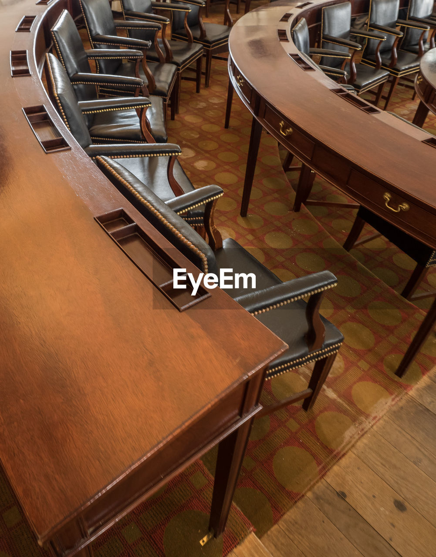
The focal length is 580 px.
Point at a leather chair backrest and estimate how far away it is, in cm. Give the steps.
Location: (161, 216)
Opposite edges: (98, 157), (217, 271)
Size in the image = √((217 − 98)² + (271 − 157)²) = 165 px
Actual size ≈ 47.3 cm
Distance from the camera = focal length × actual size / size in the image = 580 × 47.3 / 165 = 166.3 cm
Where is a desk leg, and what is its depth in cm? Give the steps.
Location: (228, 475)
Opposite edges: (214, 535), (247, 421)
Size in the image = √((247 − 214)² + (535 − 421)²) = 119 px
Actual size ≈ 34.3 cm
Distance from the camera = focal length × actual size / size in the image = 580 × 34.3 / 119 = 167.2 cm
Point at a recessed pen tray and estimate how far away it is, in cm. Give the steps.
Location: (149, 258)
Opposite edges: (105, 213), (193, 304)
Size in the image = √((193 − 105)² + (304 − 213)²) = 127 px
Actual size ≈ 35.5 cm
Distance from the camera = focal length × actual size / size in the image = 580 × 35.5 / 127 = 162.1 cm
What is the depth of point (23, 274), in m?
1.537
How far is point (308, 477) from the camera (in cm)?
211.2
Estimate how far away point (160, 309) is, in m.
1.480
